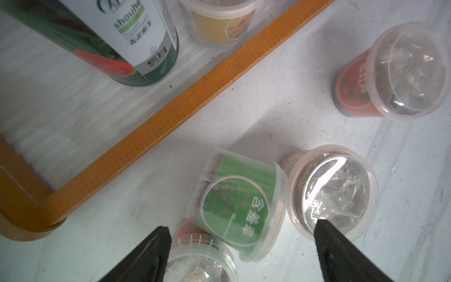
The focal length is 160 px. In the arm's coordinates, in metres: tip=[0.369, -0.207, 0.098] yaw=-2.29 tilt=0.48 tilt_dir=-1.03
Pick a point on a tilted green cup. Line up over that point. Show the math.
Tilted green cup: at (234, 202)
Spot straight below the gripper: (227, 217)
Gap right in the picture ≈ 0.006 m
Gap up in the picture ≈ 0.009 m
Picture right, in the arm's axes = (cos(yaw), sin(yaw)) = (cos(-2.29), sin(-2.29)) = (-0.659, -0.752)
Picture up, in the arm's axes = (-sin(yaw), cos(yaw)) = (0.752, -0.659)
Move = gap right × picture right + gap up × picture up = 0.006 × (-0.659, -0.752) + 0.009 × (0.752, -0.659) = (0.003, -0.010) m
Goal = tip + move = (0.369, -0.207) + (0.003, -0.010) = (0.372, -0.217) m
Length of the move = √(0.003² + (-0.010)²) = 0.010 m
Lined up before moving (within 0.02 m)? 0.010 < 0.02, so yes
